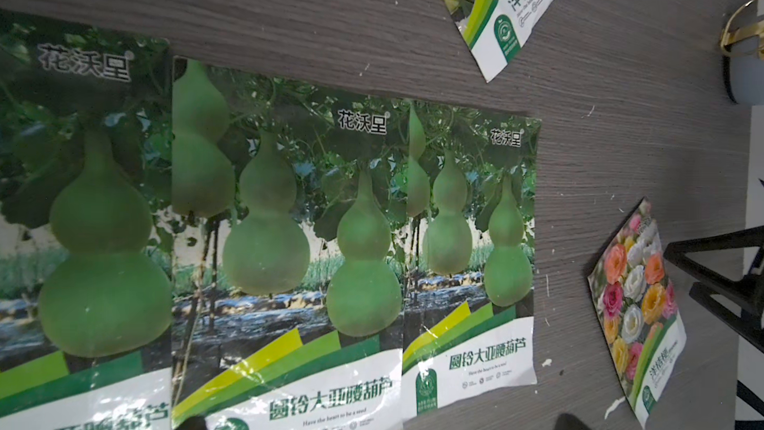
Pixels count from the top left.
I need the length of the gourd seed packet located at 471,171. Approx. 0.174 m
